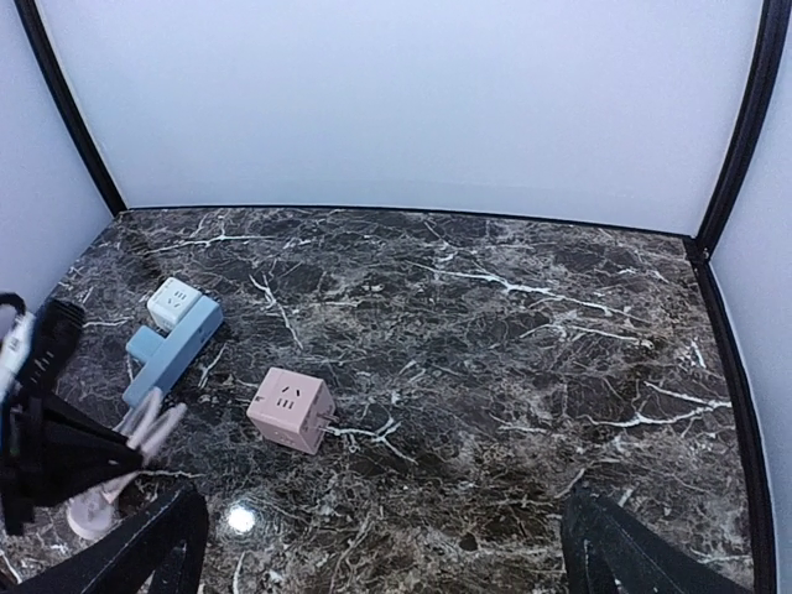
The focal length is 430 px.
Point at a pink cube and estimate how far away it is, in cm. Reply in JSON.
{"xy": [292, 407], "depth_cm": 37.5}
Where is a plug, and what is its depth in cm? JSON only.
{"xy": [175, 297], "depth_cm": 49.9}
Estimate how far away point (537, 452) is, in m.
0.372
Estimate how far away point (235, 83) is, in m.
0.588
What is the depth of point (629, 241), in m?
0.556
